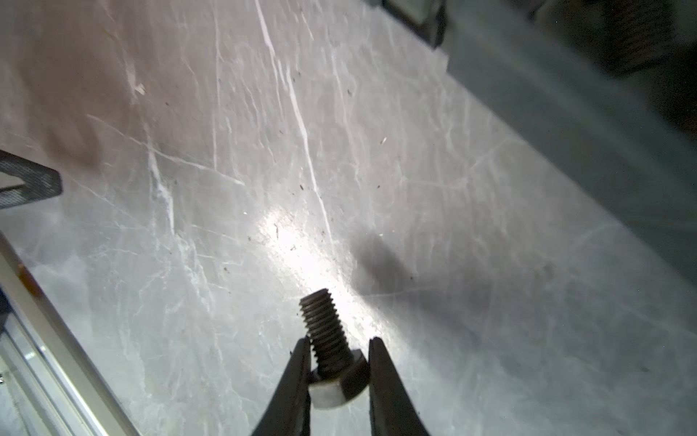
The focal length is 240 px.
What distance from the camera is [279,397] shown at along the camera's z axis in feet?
0.216

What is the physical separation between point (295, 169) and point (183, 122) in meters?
0.077

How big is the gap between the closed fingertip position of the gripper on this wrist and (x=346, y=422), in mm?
69

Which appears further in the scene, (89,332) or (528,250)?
(89,332)

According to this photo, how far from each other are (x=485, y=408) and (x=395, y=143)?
119mm

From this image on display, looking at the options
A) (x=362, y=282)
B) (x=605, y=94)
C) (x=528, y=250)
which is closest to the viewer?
(x=605, y=94)

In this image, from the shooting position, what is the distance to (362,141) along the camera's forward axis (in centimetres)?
11.4

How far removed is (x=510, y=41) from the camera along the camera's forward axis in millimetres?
54

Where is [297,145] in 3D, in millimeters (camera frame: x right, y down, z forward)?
(-22, -31, 124)

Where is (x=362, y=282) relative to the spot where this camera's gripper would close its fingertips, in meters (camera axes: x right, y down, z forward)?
(0.012, -0.018, 0.027)

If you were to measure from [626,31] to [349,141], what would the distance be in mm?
93

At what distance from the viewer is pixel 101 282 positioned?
0.183 meters

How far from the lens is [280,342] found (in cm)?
14.0

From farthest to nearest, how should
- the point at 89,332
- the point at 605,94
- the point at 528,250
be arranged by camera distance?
the point at 89,332 > the point at 528,250 > the point at 605,94

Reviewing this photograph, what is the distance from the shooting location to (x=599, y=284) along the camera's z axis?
0.093 m

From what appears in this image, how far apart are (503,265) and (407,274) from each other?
0.129 feet

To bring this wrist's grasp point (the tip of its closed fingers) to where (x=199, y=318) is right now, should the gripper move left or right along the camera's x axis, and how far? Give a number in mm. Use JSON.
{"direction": "left", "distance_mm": 90}

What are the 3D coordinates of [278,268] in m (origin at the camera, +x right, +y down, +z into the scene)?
(-0.034, 0.030, 0.135)

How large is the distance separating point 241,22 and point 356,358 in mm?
155

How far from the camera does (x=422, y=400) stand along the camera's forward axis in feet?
0.391

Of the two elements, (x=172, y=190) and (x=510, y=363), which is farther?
(x=172, y=190)

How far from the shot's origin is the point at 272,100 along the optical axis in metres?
0.125

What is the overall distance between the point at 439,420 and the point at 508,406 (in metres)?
0.031

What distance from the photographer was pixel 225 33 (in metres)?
0.129

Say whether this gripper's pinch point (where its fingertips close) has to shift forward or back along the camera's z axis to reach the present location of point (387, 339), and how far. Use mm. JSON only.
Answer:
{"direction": "forward", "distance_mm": 27}

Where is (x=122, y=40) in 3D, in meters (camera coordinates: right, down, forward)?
(-0.134, -0.099, 0.151)

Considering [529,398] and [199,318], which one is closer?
[529,398]
